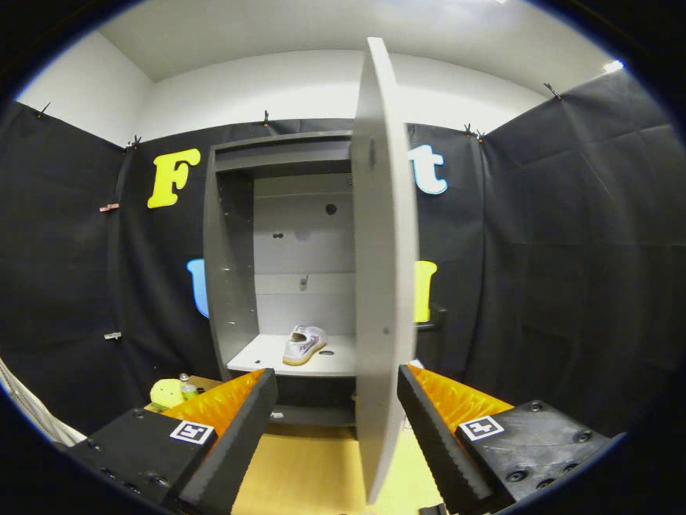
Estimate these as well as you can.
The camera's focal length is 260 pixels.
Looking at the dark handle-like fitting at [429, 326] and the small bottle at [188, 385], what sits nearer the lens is the small bottle.
